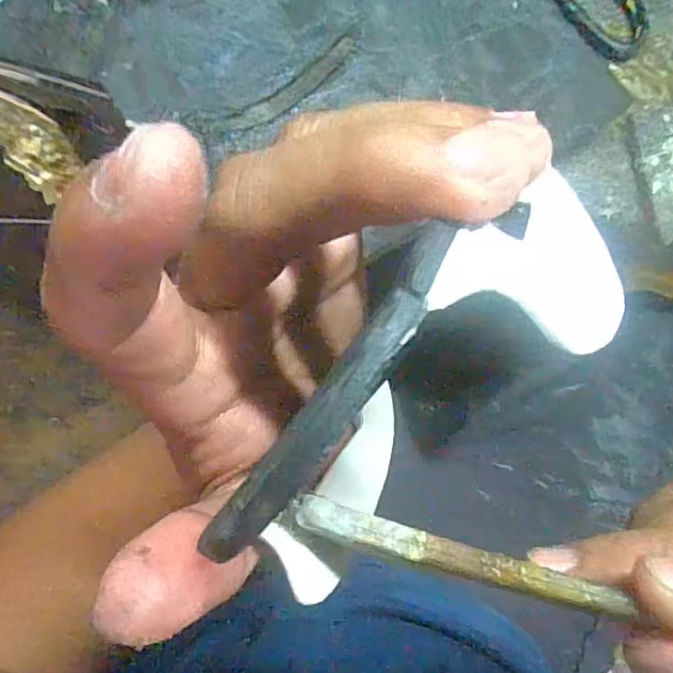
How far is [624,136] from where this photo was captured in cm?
40.0

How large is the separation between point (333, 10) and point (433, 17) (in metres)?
0.068

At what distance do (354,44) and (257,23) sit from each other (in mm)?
66

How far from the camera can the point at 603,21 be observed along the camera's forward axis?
0.420 metres

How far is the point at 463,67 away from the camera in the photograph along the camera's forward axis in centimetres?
39.8

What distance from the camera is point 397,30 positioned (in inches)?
15.97

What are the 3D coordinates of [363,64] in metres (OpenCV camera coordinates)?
(0.020, -0.181, 0.404)

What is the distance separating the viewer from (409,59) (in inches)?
15.85

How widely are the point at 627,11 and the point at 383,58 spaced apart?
18.2 centimetres

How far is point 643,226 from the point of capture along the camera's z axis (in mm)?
394

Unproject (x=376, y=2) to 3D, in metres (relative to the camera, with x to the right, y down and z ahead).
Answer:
(0.029, -0.222, 0.407)

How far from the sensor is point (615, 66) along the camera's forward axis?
41.4cm

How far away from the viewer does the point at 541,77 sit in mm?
387

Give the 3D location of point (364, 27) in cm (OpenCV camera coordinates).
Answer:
(2.0, -20.6, 40.6)

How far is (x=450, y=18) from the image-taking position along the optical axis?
0.402m
